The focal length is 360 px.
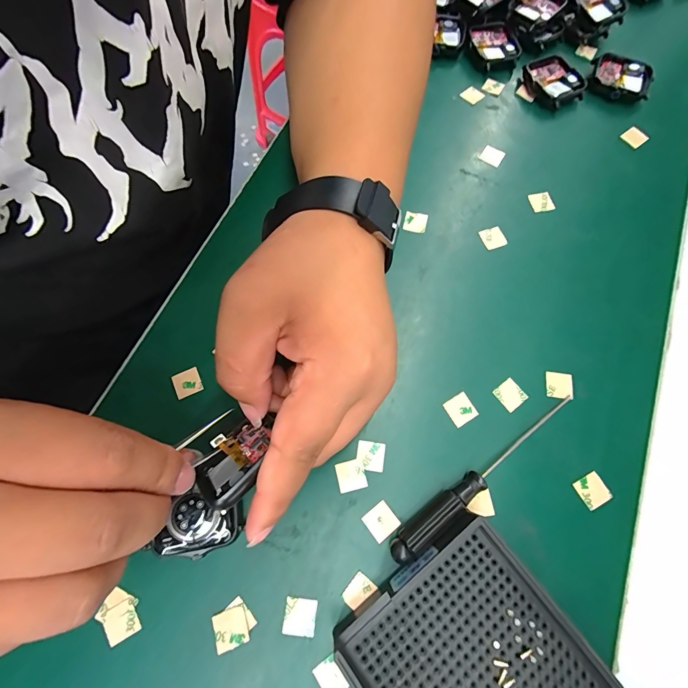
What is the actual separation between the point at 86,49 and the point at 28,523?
18.6 cm

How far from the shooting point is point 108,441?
0.398ft

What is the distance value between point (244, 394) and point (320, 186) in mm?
111

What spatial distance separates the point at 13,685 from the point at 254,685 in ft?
0.368

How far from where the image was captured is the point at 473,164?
271mm

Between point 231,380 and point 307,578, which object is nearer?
point 231,380

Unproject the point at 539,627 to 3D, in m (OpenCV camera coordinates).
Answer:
(0.089, 0.130, 0.164)

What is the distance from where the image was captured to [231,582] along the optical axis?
0.180 metres

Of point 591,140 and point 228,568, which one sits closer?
point 228,568

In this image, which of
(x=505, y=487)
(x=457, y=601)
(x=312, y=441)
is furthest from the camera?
(x=505, y=487)

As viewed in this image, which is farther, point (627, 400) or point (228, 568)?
point (627, 400)

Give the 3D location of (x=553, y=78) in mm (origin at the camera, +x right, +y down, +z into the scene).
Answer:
(169, -214, 288)

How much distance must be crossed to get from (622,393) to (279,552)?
212mm

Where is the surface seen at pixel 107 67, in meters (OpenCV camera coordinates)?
(-0.102, -0.120, 0.155)

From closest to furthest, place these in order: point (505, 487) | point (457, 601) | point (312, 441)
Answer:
1. point (312, 441)
2. point (457, 601)
3. point (505, 487)

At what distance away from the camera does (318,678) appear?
16.8cm

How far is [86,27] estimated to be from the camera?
147mm

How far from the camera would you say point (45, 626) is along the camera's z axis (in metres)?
0.106

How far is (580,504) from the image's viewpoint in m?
0.194

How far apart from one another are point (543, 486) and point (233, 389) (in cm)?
17.3

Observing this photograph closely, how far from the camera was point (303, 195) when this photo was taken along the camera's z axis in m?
0.190

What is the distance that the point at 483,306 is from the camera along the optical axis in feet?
0.774

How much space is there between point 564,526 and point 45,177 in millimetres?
337
